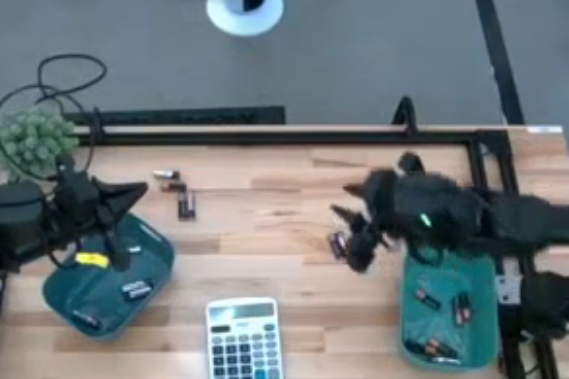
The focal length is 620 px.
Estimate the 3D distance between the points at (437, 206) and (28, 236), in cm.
48.5
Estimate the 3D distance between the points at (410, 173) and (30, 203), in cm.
49.7
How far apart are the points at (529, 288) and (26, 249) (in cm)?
71.7
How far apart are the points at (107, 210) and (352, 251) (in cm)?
32.9
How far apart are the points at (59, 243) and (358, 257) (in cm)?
39.3
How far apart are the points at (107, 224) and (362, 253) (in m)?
0.340
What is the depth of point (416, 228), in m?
0.795
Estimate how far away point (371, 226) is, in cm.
84.0
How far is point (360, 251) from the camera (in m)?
0.816
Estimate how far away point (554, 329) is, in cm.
91.2
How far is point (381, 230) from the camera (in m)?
0.846
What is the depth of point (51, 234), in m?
0.797
